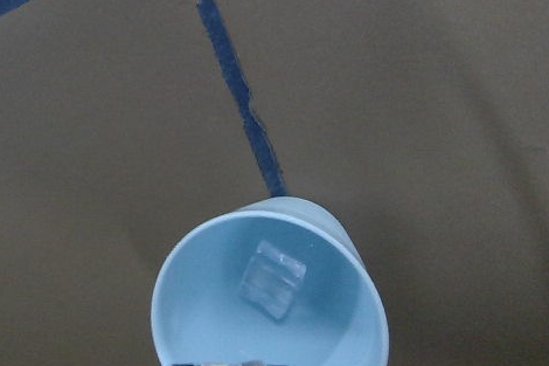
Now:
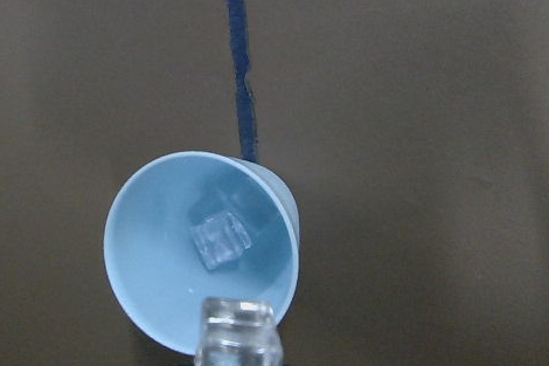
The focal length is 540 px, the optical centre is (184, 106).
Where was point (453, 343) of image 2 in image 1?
out of view
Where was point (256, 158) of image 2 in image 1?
[285, 189]
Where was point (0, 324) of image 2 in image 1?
out of view
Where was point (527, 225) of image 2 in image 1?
out of view
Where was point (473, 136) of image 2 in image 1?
[512, 103]
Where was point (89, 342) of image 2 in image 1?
out of view
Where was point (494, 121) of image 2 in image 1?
[529, 80]
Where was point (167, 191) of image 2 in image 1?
[207, 259]
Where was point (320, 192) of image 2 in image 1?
[366, 207]
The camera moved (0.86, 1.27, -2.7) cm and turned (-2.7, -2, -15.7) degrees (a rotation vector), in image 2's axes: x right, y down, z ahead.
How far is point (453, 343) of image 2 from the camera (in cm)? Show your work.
In image 1: out of view, so can't triangulate
Depth ~ 24.9 cm
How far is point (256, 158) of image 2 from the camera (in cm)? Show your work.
In image 1: (285, 189)
Lens distortion: small
With the camera's turn undone = (285, 189) rotated by (2.7, 2, 15.7) degrees = (281, 191)
Parallax in y = 191 - 158 = 33 px
Pixels from centre = 191 - 106 = 85 px
Depth = (focal length * move down - pixels from centre * move ahead) / parallax = (540 * 1.27 - 85 * (-2.7)) / 33 = (685.8 - (-229.5)) / 33 = 915.3 / 33 = 27.7 cm
